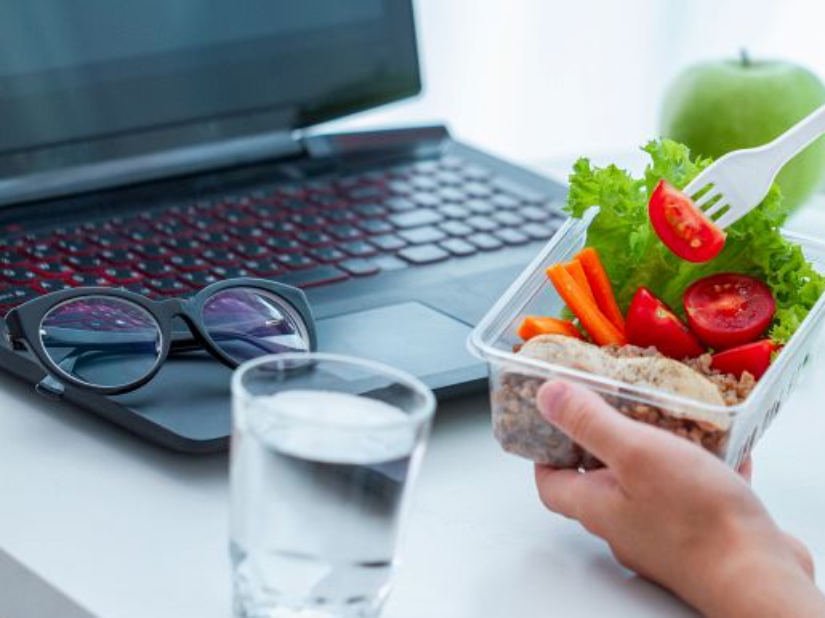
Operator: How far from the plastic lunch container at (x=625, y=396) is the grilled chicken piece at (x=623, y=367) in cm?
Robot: 1.9 centimeters
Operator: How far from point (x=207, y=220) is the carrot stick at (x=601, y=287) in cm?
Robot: 26.6 centimeters
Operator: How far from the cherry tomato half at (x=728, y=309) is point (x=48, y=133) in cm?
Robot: 38.9 centimeters
